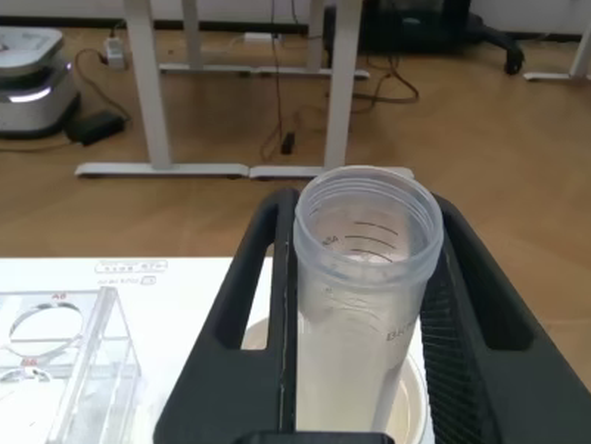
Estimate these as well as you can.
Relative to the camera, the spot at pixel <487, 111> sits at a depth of 2.21 m.
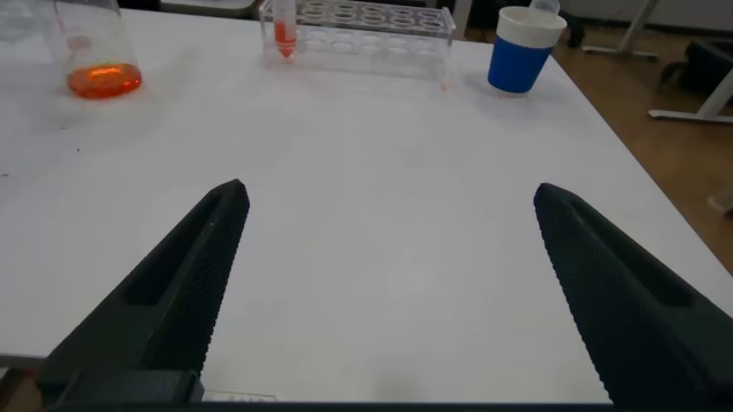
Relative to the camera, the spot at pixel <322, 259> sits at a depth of 0.27 m.
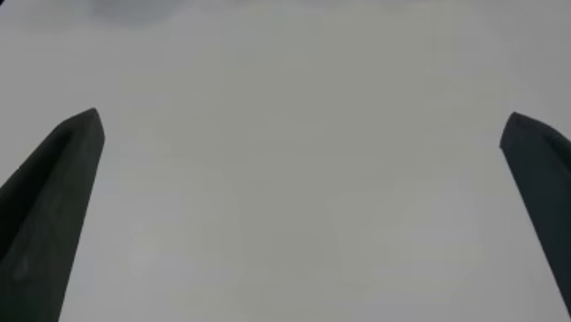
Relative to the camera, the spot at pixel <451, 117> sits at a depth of 0.35 m.
